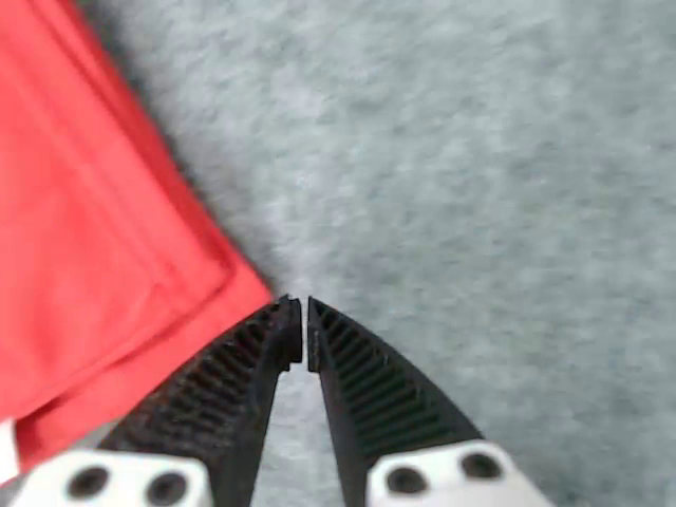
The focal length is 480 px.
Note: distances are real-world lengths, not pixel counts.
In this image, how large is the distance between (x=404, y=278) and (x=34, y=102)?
0.128 meters

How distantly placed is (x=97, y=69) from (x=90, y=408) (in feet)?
0.351

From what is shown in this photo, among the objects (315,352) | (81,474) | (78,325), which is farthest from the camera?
(78,325)

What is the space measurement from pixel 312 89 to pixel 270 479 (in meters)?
0.128

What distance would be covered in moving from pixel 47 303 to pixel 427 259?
123mm

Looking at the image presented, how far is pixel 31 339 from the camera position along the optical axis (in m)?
0.153

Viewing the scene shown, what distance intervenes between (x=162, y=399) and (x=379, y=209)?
92mm

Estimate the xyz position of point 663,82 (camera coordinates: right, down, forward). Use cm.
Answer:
(11.3, -5.5, 16.3)

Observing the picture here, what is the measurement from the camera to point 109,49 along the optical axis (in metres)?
0.155

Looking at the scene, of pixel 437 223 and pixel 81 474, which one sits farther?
pixel 437 223

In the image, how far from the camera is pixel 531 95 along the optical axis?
0.161 meters

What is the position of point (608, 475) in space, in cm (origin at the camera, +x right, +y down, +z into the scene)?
(9.3, 7.7, 16.1)

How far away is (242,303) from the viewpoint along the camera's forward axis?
6.08 inches

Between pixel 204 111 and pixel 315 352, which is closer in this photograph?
pixel 315 352

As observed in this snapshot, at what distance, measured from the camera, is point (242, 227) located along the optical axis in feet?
0.516

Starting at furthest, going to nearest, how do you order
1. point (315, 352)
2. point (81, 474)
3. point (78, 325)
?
point (78, 325), point (315, 352), point (81, 474)

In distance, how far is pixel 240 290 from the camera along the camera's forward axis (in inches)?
6.06

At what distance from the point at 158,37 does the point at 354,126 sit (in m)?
0.069

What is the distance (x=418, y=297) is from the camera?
159 mm

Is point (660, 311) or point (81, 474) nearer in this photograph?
point (81, 474)

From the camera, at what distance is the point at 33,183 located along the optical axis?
0.497 feet

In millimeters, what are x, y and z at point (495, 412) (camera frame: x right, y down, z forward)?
(55, 56, 160)

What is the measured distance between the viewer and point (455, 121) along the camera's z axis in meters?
0.159
